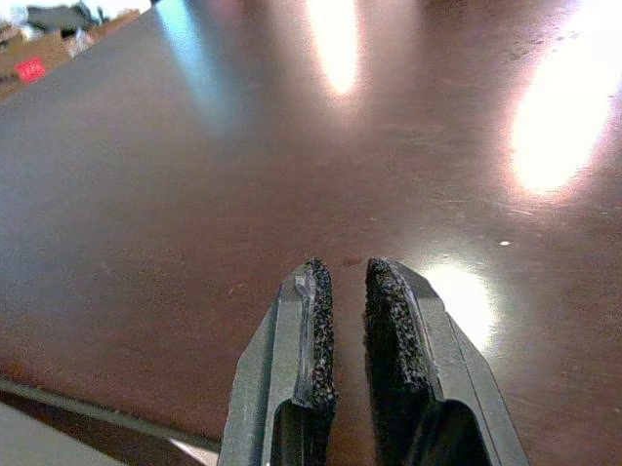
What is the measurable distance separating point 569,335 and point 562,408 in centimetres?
2.0

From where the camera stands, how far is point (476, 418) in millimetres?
63

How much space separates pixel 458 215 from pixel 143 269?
0.116 meters

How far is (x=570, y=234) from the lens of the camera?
12.4 cm

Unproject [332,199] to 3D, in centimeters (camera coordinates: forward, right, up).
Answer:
(15.9, 0.8, 1.3)

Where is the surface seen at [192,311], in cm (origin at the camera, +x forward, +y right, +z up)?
(13.0, -3.8, -2.6)

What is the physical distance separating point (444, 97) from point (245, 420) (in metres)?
0.183

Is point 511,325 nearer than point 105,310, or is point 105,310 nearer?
point 511,325

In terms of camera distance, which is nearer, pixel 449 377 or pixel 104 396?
pixel 449 377

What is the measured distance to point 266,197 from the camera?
0.169 metres

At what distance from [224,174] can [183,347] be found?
0.092 meters

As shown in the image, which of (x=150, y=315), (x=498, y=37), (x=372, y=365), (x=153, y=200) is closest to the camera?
(x=372, y=365)

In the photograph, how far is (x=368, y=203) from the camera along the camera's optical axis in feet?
0.502

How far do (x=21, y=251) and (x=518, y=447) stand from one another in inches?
7.70

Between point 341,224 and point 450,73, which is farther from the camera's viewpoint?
point 450,73

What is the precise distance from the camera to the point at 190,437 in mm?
101

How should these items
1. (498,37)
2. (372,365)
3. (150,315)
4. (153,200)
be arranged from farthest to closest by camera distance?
1. (498,37)
2. (153,200)
3. (150,315)
4. (372,365)

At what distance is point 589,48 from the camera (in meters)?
0.217

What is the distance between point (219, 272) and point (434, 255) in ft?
0.240

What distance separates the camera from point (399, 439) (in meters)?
0.076

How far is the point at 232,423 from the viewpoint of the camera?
2.55 inches

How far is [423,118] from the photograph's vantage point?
189 millimetres

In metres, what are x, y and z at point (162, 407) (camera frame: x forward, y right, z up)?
(0.108, -0.040, -0.048)
